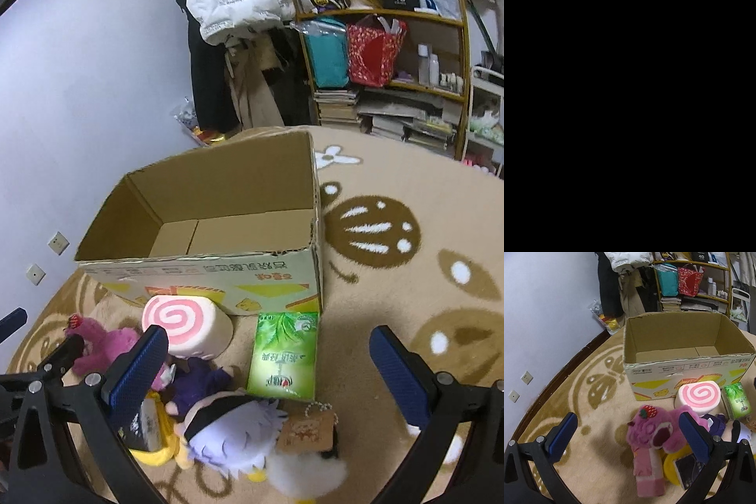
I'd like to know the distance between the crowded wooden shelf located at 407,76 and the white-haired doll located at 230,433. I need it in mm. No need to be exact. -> 1200 millimetres
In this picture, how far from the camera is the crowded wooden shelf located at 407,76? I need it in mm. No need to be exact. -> 651 millimetres
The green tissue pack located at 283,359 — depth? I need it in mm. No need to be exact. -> 174 millimetres
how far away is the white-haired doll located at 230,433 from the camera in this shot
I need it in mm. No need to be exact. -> 133 millimetres
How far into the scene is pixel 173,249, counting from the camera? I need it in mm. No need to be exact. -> 325 millimetres
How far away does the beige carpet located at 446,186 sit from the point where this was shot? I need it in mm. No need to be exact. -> 264 millimetres
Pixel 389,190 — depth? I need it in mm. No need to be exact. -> 284 millimetres
